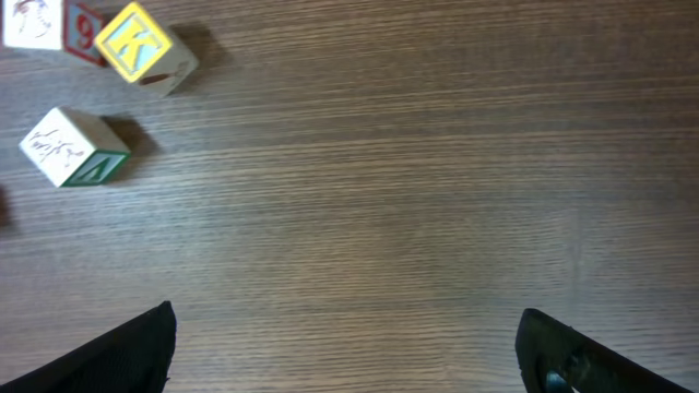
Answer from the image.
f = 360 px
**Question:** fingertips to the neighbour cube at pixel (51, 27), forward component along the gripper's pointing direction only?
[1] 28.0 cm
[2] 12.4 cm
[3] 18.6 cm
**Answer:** [2]

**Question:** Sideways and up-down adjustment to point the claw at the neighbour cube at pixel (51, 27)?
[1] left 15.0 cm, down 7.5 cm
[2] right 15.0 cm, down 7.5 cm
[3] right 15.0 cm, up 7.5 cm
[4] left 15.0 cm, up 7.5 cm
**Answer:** [4]

